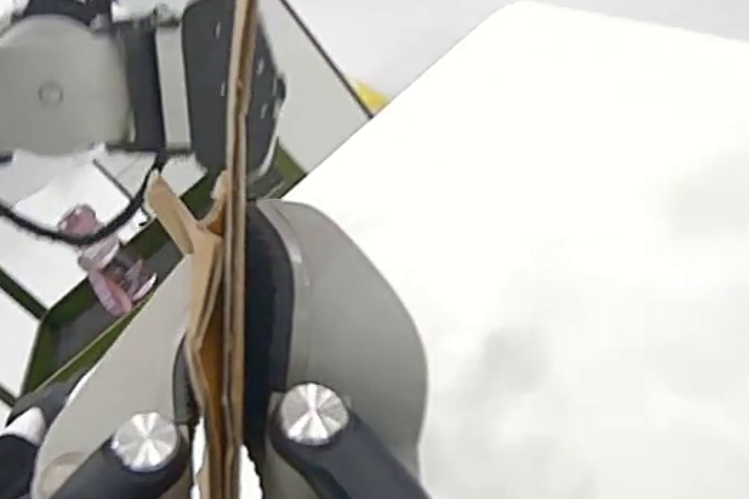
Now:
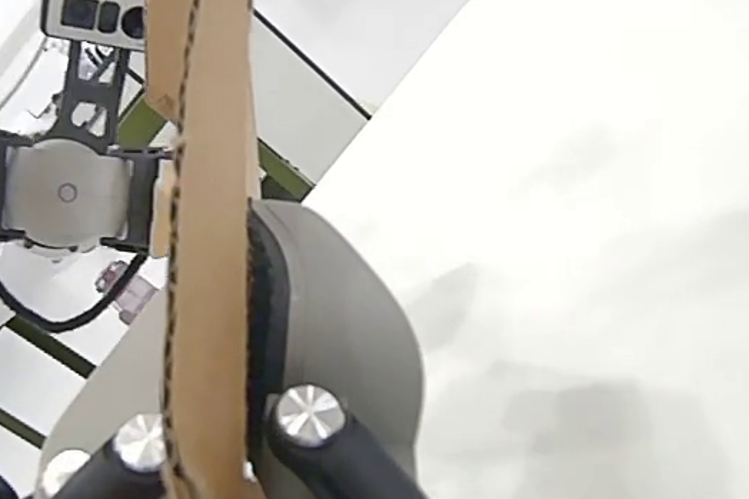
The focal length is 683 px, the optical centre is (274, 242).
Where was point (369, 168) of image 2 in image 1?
[366, 165]
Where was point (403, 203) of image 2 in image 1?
[399, 212]
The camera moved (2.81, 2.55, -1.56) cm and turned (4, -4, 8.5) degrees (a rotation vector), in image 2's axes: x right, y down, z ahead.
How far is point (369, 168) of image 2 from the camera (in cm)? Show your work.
Match in image 1: (366, 165)
Lens distortion: small
Corrected for the turn = (366, 165) rotated by (-4, 4, -8.5) degrees = (405, 196)
Parallax in x = 405 - 369 = 36 px
Pixels from centre = 405 - 274 = 131 px
Depth = (focal length * move right - pixels from centre * move ahead) / parallax = (683 * 2.81 - 131 * (-1.56)) / 36 = (1919.23 - (-204.36)) / 36 = 2123.59 / 36 = 59.0 cm
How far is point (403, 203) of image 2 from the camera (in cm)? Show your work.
Match in image 1: (399, 212)
Lens distortion: small
Corrected for the turn = (399, 212) rotated by (-4, 4, -8.5) degrees = (446, 237)
Parallax in x = 446 - 403 = 43 px
Pixels from centre = 446 - 274 = 172 px
Depth = (focal length * move right - pixels from centre * move ahead) / parallax = (683 * 2.81 - 172 * (-1.56)) / 43 = (1919.23 - (-268.32)) / 43 = 2187.55 / 43 = 50.9 cm
